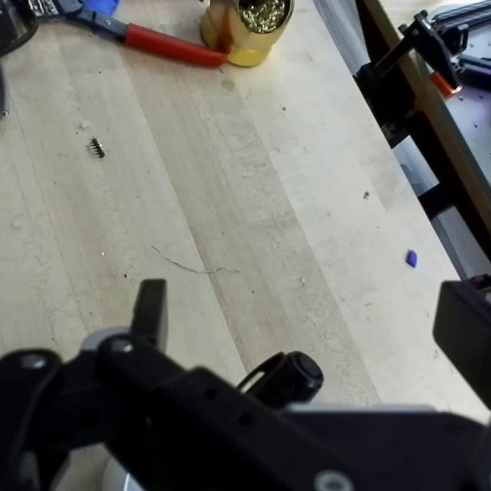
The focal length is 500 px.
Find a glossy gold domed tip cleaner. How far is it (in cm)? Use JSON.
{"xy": [244, 24], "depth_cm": 40.2}
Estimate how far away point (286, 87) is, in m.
0.45
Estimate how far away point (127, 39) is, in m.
0.40
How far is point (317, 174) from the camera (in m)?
0.42
